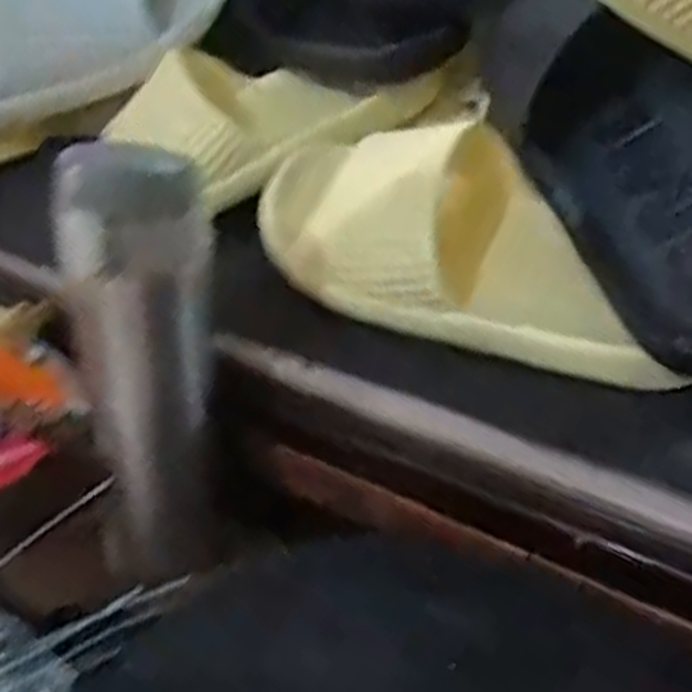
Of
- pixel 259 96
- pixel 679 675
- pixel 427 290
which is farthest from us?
pixel 259 96

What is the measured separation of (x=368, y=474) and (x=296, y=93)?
0.251m

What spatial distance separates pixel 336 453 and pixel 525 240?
143 millimetres

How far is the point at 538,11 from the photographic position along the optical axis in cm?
49.0

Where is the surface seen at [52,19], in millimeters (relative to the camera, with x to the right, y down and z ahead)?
(-185, -207, 623)

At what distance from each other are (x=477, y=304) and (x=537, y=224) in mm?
70

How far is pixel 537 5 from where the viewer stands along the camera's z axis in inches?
19.48

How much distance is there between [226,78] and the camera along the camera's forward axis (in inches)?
24.37

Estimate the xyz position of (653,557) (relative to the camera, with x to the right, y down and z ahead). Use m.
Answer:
(0.126, 0.086, 0.404)

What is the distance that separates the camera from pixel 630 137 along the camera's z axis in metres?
0.464

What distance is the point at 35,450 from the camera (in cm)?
49.4

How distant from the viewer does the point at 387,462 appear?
18.81 inches

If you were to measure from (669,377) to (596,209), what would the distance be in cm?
8.8

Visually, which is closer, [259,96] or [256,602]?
[256,602]

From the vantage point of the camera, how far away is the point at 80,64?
621 millimetres

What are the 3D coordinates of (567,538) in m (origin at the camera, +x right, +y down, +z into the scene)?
(0.095, 0.082, 0.423)

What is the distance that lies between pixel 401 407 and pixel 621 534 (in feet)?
0.375

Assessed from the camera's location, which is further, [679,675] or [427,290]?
[427,290]

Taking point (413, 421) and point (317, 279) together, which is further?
point (317, 279)

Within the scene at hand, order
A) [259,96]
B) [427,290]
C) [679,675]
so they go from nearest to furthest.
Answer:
[679,675] < [427,290] < [259,96]

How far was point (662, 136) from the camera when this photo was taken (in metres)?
0.450

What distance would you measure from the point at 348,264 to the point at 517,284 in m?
0.089

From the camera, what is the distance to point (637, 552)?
407 mm
